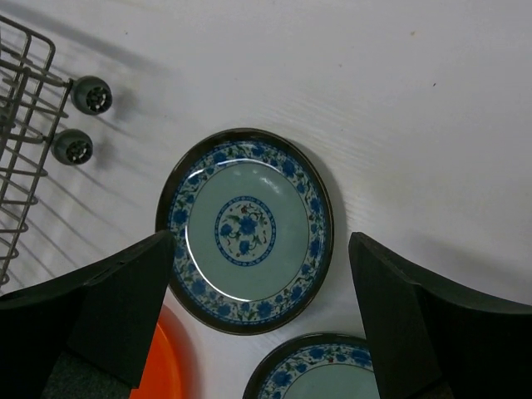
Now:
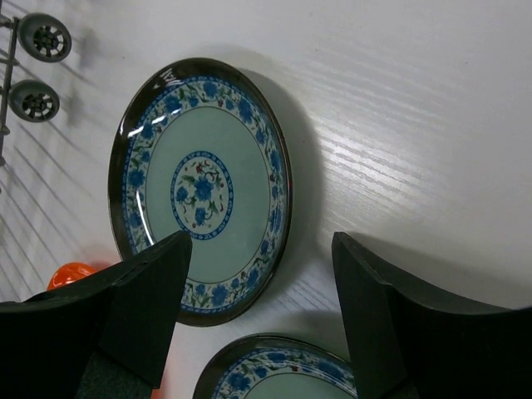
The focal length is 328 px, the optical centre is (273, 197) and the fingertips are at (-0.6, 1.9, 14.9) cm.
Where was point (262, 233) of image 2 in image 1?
[302, 259]
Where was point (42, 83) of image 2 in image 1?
[82, 132]
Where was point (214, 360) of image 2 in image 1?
[264, 362]
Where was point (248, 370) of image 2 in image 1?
[290, 367]
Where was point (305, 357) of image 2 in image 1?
[341, 349]
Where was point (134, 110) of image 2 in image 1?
[185, 162]
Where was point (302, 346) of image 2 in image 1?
[341, 338]
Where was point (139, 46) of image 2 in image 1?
[182, 109]
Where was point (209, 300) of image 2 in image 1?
[255, 314]
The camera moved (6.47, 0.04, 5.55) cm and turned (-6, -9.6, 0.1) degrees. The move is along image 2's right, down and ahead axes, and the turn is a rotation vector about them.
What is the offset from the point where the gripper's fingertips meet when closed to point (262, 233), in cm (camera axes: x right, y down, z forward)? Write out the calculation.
In image 1: (302, 259)
Lens distortion: small
Without the rotation = (302, 259) rotated by (6, 9.6, -0.1) degrees = (358, 225)
Disparity in x = 358 - 262 = 96 px
Pixels from centre = 358 - 273 = 85 px
Depth = (focal length · move right - pixels from centre · move ahead) / disparity = (328 · 6.47 - 85 · 5.55) / 96 = (2122.16 - 471.75) / 96 = 1650.41 / 96 = 17.2 cm
Right of the camera = (x - centre x) · depth / focal length = (262 - 273) · 17.2 / 328 = -0.6 cm
Down from the camera = (y - centre y) · depth / focal length = (233 - 197) · 17.2 / 328 = 1.9 cm
Offset = (right, down, depth) - fingertips = (-0.6, 1.9, 17.2) - (-0.6, 1.9, 14.9) = (0.0, 0.0, 2.3) cm
Between the fingers? maybe
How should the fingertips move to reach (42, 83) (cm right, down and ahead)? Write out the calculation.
In image 1: (82, 132)
Lens distortion: small
Without the rotation = (82, 132) rotated by (6, 9.6, -0.1) degrees = (146, 102)
Disparity in x = 146 - 42 = 104 px
Pixels from centre = 146 - 273 = -127 px
Depth = (focal length · move right - pixels from centre · move ahead) / disparity = (328 · 6.47 - (-127) · 5.55) / 104 = (2122.16 - (-704.85)) / 104 = 2827.01 / 104 = 27.2 cm
Right of the camera ≈ -19.5 cm
Down from the camera ≈ -9.6 cm
Offset = (right, down, depth) - fingertips = (-19.5, -9.6, 27.2) - (-0.6, 1.9, 14.9) = (-18.9, -11.5, 12.3) cm
Between the fingers? no
